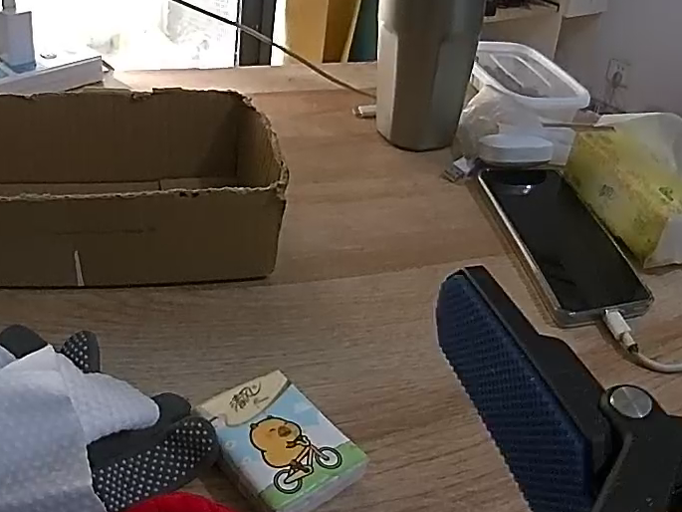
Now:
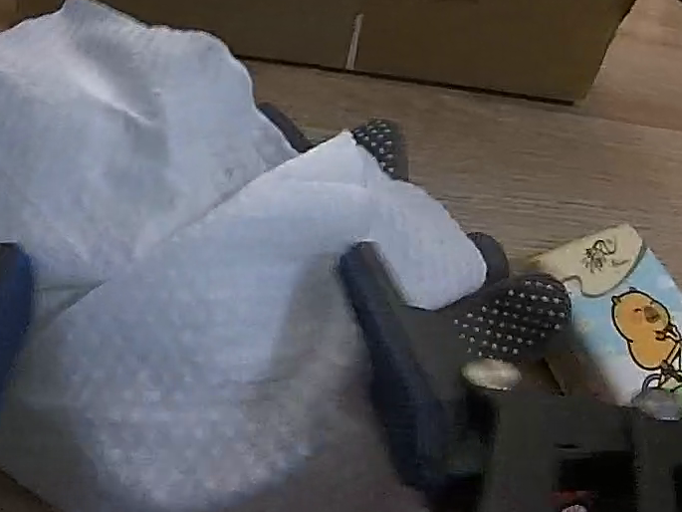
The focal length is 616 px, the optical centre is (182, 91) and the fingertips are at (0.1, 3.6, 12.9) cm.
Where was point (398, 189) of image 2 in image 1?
[90, 378]
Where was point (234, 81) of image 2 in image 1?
out of view
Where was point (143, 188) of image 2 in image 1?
out of view
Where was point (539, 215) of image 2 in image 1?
[228, 370]
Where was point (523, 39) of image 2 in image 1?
[203, 246]
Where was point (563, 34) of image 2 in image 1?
[235, 235]
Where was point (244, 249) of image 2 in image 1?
out of view
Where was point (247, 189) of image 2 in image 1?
out of view
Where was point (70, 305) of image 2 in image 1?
out of view
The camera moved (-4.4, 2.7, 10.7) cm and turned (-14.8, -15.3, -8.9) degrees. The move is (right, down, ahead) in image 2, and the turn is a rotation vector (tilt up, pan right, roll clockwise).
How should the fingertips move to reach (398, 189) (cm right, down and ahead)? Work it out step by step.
Match in image 1: (90, 378)
Lens distortion: too large to triangulate
Depth by eye ≈ 13.1 cm
Right of the camera ≈ 4.8 cm
Down from the camera ≈ 2.2 cm
From the fingertips = (right, down, depth) − fingertips = (4.8, 2.2, 13.1) − (0.1, 3.6, 12.9) = (4.7, -1.4, 0.2) cm
Would the fingertips close on that exact spot? maybe
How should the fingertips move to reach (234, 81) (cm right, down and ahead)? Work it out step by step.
Match in image 1: out of view, so can't triangulate
Depth by eye ≈ 14.8 cm
Right of the camera = (x − centre x) × depth ÷ focal length = (234 − 182) × 14.8 ÷ 616 = 1.2 cm
Down from the camera = (y − centre y) × depth ÷ focal length = (81 − 91) × 14.8 ÷ 616 = -0.2 cm
From the fingertips = (right, down, depth) − fingertips = (1.2, -0.2, 14.8) − (0.1, 3.6, 12.9) = (1.1, -3.8, 1.9) cm
Would the fingertips close on that exact spot? no
